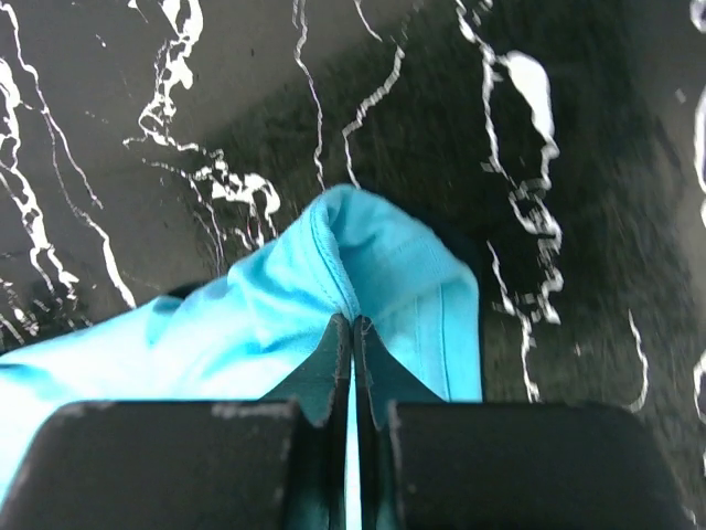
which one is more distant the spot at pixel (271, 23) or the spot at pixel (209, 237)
The spot at pixel (209, 237), I'd say.
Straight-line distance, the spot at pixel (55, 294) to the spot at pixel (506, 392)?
Best guess: 234 millimetres.
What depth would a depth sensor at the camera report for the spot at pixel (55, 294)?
It's about 233 millimetres away.
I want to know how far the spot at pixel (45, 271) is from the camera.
Approximately 230 millimetres.
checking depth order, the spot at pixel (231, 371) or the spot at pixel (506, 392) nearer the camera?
Looks like the spot at pixel (506, 392).
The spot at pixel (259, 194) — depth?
Depth: 168 millimetres.
